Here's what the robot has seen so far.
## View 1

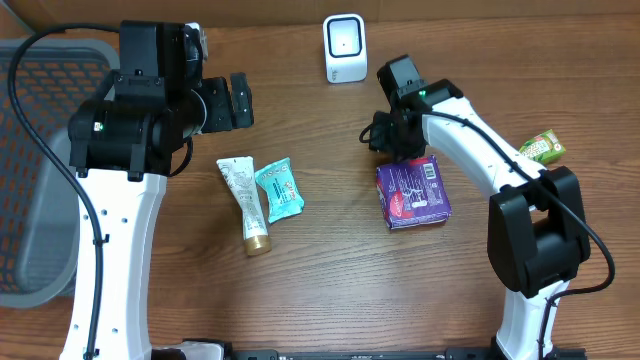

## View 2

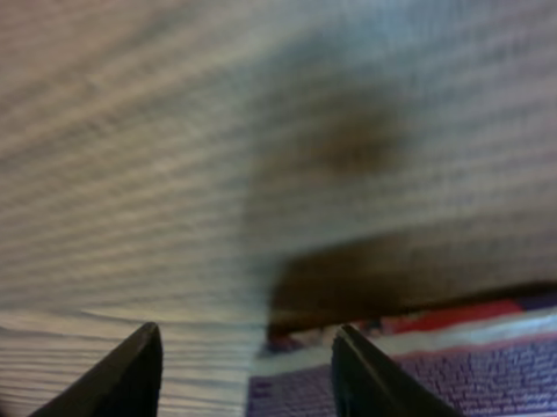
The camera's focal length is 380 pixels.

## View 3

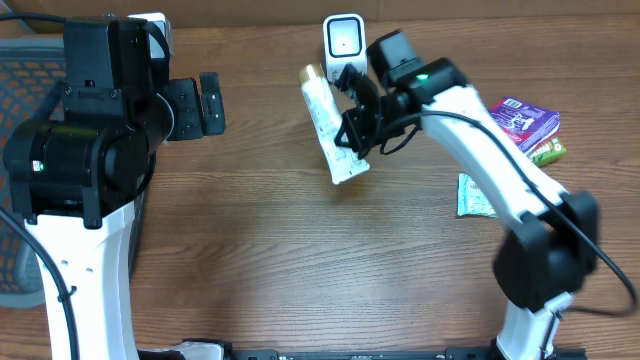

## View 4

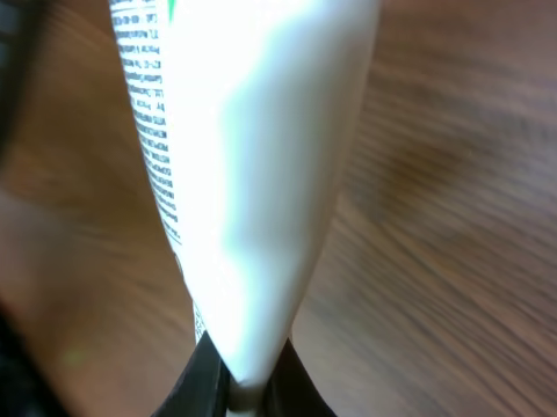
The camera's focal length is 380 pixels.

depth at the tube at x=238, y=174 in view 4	3 in
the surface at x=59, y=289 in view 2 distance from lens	7 in
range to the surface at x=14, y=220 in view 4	17 in
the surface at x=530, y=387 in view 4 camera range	8 in
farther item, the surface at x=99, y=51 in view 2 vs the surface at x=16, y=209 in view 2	the surface at x=16, y=209 in view 2
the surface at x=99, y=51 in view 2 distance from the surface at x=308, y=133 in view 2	3 in
